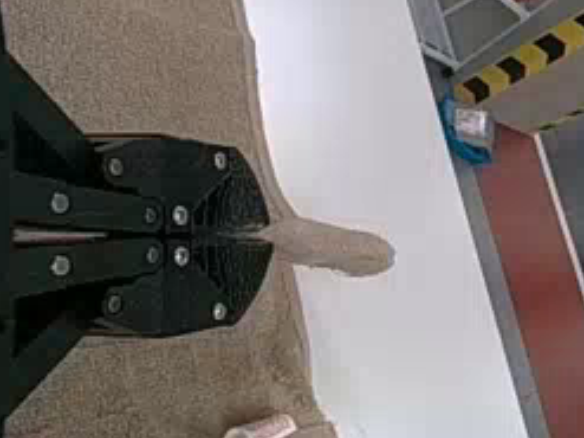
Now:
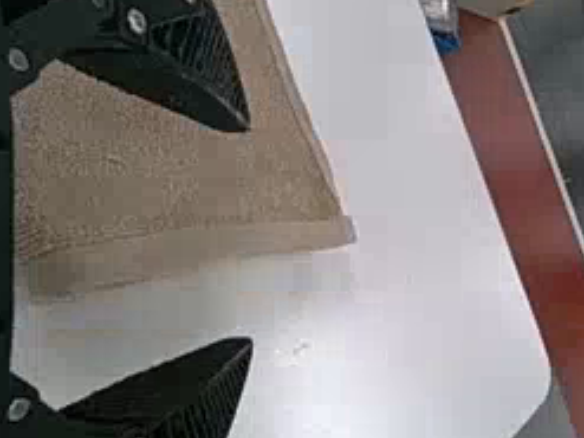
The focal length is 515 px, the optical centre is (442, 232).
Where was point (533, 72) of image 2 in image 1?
[563, 184]
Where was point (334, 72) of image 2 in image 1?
[359, 275]
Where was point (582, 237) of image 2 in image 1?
out of view
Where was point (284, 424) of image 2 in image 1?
out of view
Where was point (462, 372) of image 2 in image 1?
out of view
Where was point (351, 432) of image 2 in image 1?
out of view
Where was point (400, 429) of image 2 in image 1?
out of view
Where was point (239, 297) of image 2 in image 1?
out of view
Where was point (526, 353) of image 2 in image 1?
out of view
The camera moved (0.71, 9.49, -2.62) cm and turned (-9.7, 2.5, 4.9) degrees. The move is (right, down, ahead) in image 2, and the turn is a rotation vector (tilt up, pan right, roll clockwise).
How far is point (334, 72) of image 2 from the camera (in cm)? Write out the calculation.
Same point in image 1: (359, 275)
Lens distortion: small
With the camera's turn undone = (359, 275) rotated by (9.7, -2.5, -4.9) degrees = (336, 196)
Parallax in y = 196 - 72 = 124 px
Pixels from centre = 196 - 232 = -36 px
Depth = (focal length * move down - pixels from centre * move ahead) / parallax = (515 * 9.49 - (-36) * (-2.62)) / 124 = (4887.35 - 94.32) / 124 = 4793.03 / 124 = 38.7 cm
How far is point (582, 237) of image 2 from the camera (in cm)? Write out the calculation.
Same point in image 1: out of view, so can't triangulate
Depth: about 304.5 cm
